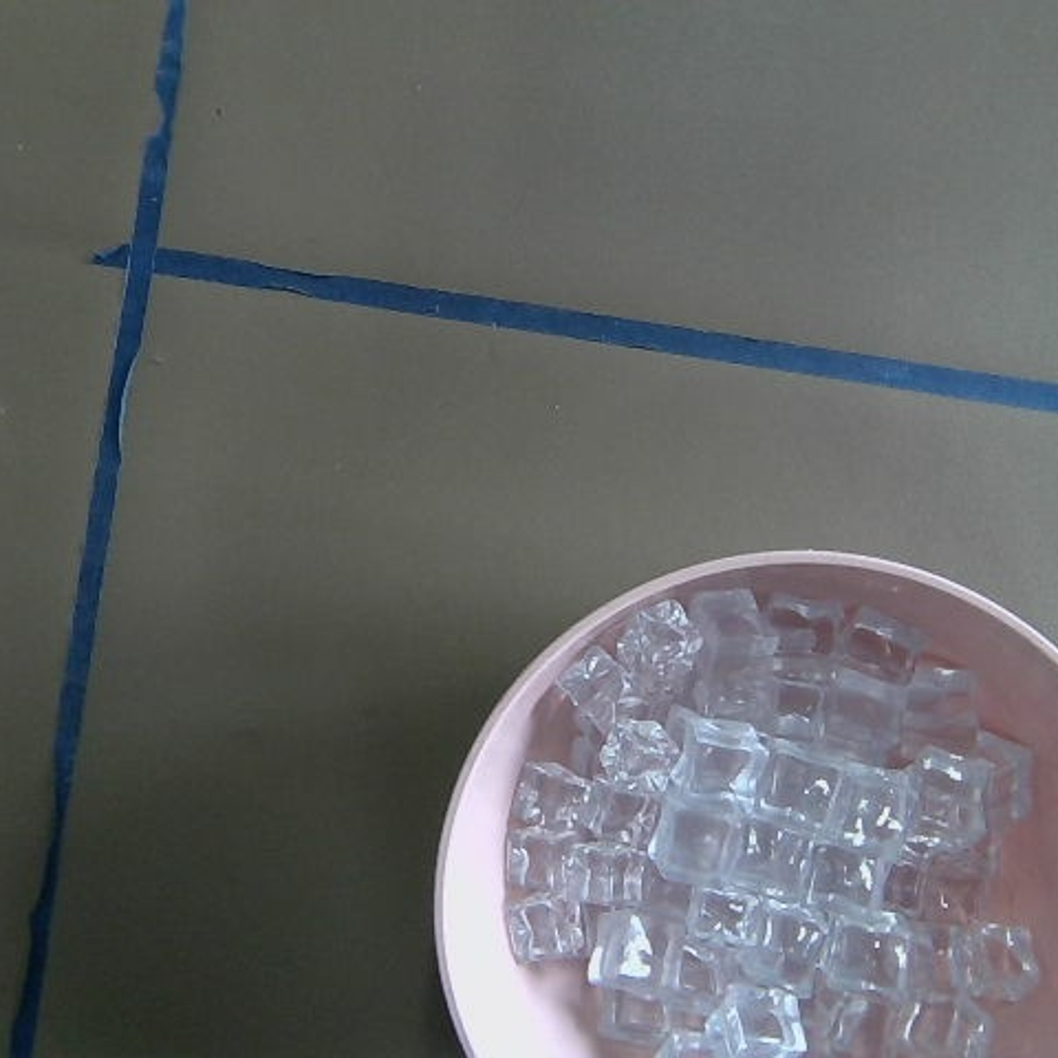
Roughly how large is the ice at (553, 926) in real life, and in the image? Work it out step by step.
Physical size ≈ 2.4 cm
Opposite edges: (507, 931), (581, 924)
Size in the image = √((581 − 507)² + (931 − 924)²) = 74 px
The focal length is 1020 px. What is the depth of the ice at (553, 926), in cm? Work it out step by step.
Distance = focal length × physical size ÷ size in the image = 1020 × 2.4 ÷ 74 = 33.1 cm
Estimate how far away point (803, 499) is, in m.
0.370
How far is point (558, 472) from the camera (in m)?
0.377
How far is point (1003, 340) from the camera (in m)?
0.363
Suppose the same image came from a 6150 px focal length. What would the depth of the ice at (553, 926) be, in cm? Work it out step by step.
Distance = focal length × physical size ÷ size in the image = 6150 × 2.4 ÷ 74 = 199.5 cm
